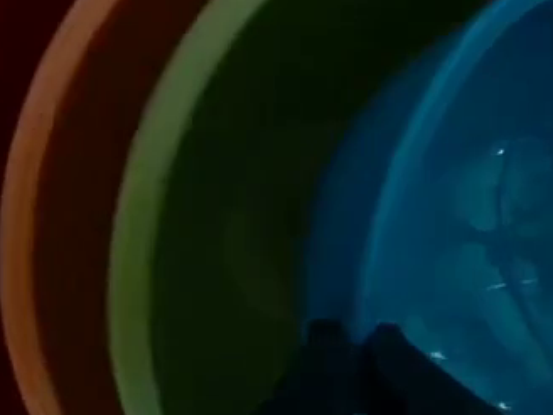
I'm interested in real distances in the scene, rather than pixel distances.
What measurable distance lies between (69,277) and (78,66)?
0.153ft

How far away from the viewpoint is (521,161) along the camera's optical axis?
0.172 meters

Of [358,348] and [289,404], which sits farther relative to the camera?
[358,348]

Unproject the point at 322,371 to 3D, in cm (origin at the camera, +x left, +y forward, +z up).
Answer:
(-0.7, 7.8, -2.4)

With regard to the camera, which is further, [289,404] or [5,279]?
[5,279]

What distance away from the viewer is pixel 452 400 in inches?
2.70

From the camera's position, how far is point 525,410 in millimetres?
159

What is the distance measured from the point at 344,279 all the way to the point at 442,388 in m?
0.034

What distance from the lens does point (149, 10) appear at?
0.131 metres

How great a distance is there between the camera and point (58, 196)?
124mm

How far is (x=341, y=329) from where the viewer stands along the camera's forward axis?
9.7 centimetres

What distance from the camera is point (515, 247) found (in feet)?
0.565

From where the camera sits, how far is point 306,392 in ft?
0.234

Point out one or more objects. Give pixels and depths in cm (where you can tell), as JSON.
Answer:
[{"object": "lime green bowl", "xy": [140, 262]}, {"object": "orange bowl", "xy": [37, 230], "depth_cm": 12.0}]

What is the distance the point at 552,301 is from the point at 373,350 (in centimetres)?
10.7

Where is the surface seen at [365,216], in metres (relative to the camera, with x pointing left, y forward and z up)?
(-0.017, 0.102, -0.002)

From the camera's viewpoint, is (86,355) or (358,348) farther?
(86,355)
